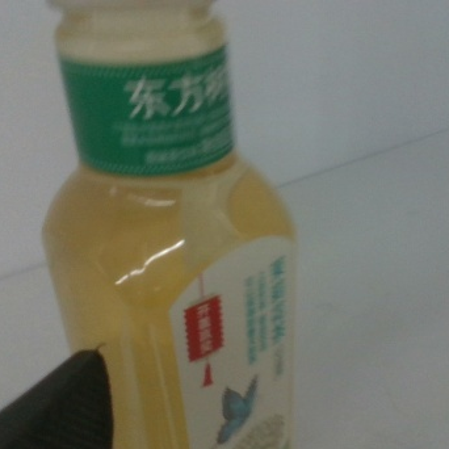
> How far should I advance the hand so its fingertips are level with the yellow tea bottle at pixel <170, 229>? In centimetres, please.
Approximately 5.4 cm
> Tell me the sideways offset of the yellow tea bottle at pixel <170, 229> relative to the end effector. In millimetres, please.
Left 32 mm
